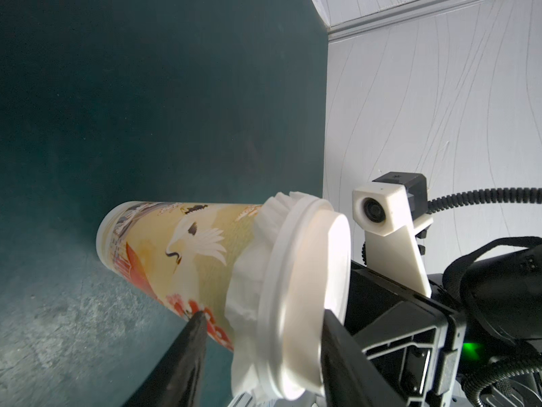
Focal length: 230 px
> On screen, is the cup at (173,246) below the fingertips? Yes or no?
no
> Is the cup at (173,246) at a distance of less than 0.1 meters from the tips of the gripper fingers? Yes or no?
yes
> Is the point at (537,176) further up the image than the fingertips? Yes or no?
yes
